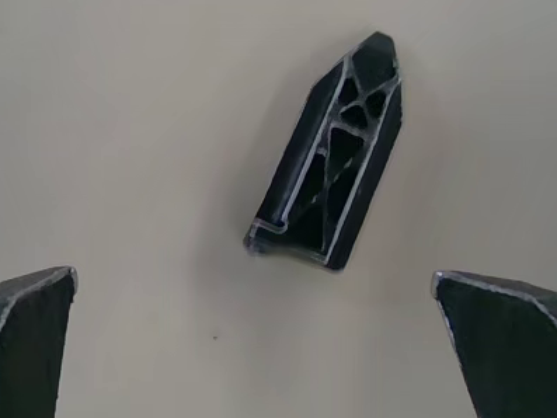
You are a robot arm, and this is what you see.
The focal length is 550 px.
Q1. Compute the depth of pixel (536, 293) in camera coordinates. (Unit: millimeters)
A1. 82 mm

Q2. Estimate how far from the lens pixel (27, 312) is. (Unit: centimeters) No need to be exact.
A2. 7 cm

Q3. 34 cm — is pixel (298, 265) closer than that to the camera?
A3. Yep

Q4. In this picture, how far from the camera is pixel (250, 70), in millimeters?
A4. 164 mm

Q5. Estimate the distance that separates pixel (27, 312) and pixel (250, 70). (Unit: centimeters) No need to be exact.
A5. 11 cm

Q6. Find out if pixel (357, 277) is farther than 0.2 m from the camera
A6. Nope

